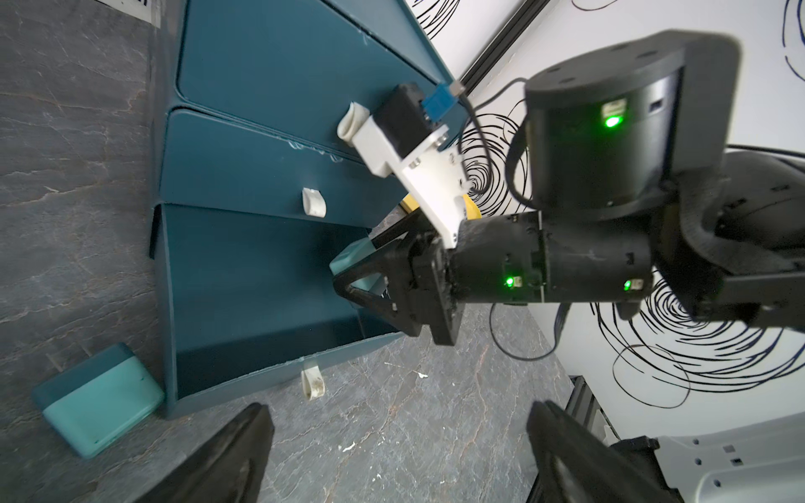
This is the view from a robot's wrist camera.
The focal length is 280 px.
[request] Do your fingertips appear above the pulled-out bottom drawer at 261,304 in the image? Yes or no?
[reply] No.
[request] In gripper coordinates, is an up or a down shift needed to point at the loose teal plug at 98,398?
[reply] Down.
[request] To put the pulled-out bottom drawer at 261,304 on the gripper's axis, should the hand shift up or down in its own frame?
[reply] Down.
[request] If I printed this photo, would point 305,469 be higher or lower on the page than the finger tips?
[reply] Lower.
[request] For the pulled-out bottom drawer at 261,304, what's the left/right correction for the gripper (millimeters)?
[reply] Left: 131 millimeters.
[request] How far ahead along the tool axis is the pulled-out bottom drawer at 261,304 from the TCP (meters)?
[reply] 0.157 meters.
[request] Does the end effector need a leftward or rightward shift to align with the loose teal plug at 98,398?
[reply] Left.
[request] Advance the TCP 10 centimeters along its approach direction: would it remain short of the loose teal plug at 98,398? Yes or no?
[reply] No.
